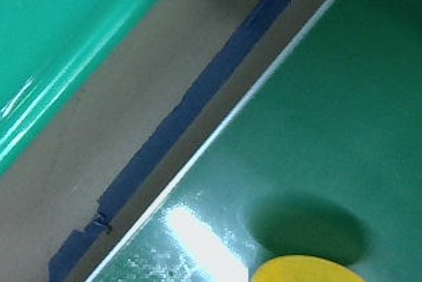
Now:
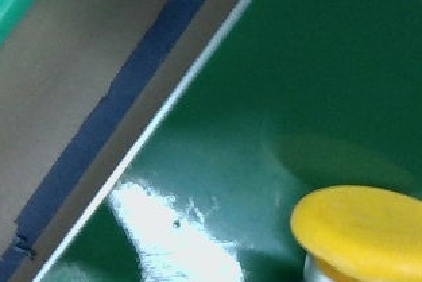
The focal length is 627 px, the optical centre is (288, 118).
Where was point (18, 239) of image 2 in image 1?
[98, 215]
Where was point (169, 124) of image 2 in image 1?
[232, 128]
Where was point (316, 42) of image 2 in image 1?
[347, 74]
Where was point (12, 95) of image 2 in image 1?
[106, 99]
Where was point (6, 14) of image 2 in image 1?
[111, 36]
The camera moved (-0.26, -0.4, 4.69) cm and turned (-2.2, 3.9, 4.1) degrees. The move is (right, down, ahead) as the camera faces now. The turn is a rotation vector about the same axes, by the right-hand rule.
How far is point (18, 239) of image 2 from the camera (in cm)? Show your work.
In image 1: (98, 215)
Lens distortion: small
Without the rotation = (98, 215) rotated by (2.2, -3.9, -4.1) degrees = (58, 208)
Shift in x = 58 − 18 = 40 px
Pixels from centre = 58 − 288 = -230 px
Depth = (focal length × move right − pixels from centre × move ahead) / shift = (627 × (-0.26) − (-230) × 4.69) / 40 = (-163.02 − (-1078.7)) / 40 = 915.68 / 40 = 22.9 cm
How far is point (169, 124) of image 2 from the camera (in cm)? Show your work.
In image 1: (232, 128)
Lens distortion: small
Without the rotation = (232, 128) rotated by (2.2, -3.9, -4.1) degrees = (189, 109)
Shift in x = 189 − 169 = 20 px
Pixels from centre = 189 − 288 = -99 px
Depth = (focal length × move right − pixels from centre × move ahead) / shift = (627 × (-0.26) − (-99) × 4.69) / 20 = (-163.02 − (-464.31)) / 20 = 301.29 / 20 = 15.1 cm
